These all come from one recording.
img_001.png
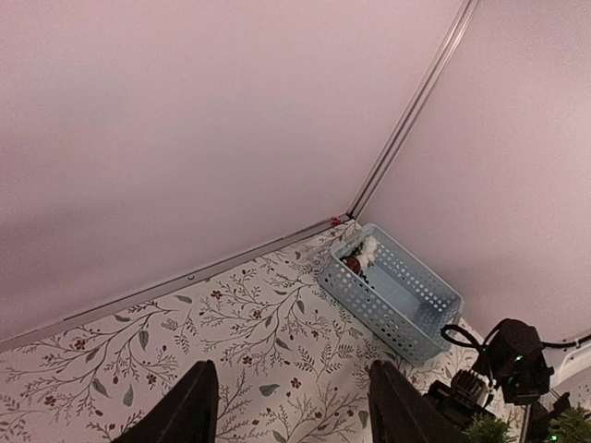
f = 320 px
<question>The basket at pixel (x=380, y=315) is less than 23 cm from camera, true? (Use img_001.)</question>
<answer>No</answer>
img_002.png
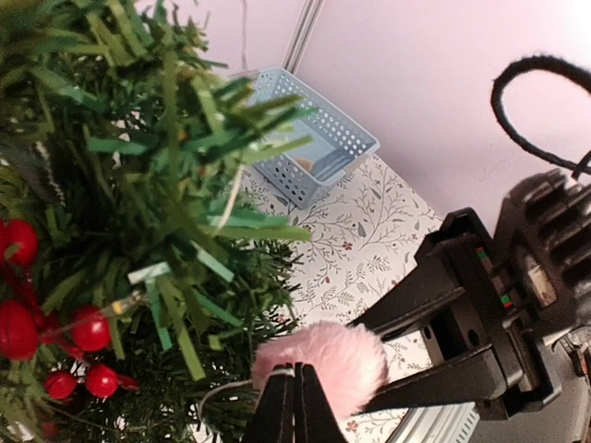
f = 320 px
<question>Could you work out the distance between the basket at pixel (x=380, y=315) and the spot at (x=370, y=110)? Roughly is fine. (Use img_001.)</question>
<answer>41 cm</answer>
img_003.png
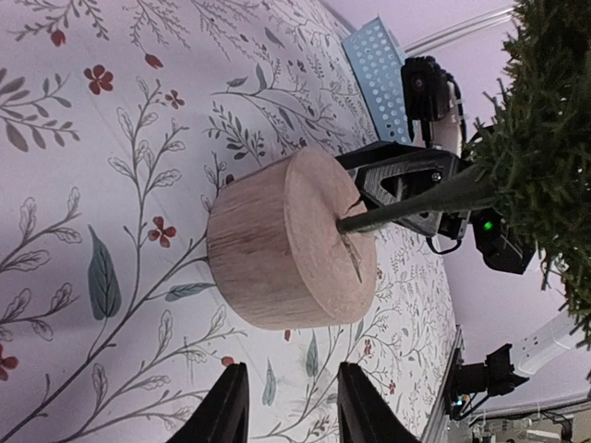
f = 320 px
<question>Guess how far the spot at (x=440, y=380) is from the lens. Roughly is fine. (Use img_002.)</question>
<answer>10 cm</answer>
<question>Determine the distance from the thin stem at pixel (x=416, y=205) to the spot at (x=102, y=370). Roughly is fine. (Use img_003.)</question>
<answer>14 cm</answer>
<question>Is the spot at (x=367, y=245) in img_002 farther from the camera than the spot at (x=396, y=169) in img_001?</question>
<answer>No</answer>
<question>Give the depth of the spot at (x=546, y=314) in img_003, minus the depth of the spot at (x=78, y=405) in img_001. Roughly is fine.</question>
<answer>31 cm</answer>
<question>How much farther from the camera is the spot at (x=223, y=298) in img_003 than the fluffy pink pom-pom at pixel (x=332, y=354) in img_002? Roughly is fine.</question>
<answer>4 cm</answer>
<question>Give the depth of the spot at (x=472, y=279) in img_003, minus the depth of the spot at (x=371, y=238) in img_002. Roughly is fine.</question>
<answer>14 cm</answer>
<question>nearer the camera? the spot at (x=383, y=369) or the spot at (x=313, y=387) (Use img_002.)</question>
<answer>The spot at (x=313, y=387)</answer>
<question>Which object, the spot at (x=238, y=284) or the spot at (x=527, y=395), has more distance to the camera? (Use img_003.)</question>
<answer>The spot at (x=527, y=395)</answer>
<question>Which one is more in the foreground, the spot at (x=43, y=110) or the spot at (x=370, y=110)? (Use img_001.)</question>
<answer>The spot at (x=43, y=110)</answer>
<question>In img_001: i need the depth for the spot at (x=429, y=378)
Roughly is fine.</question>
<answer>52 cm</answer>
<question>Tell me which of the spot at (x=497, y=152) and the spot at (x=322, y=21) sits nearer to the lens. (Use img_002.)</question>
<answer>The spot at (x=497, y=152)</answer>
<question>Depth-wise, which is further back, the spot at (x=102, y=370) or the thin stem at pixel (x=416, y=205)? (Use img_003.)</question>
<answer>The thin stem at pixel (x=416, y=205)</answer>
